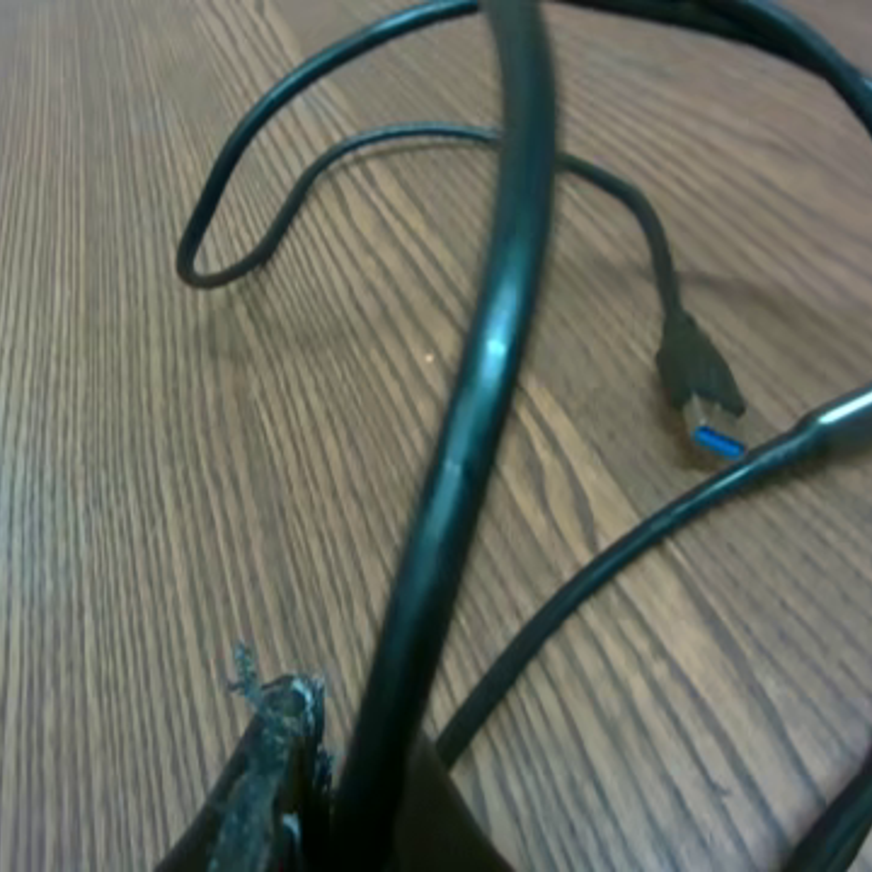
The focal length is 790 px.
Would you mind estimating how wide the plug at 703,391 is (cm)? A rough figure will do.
2 centimetres

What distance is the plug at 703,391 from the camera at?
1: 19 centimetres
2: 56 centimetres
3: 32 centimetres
1

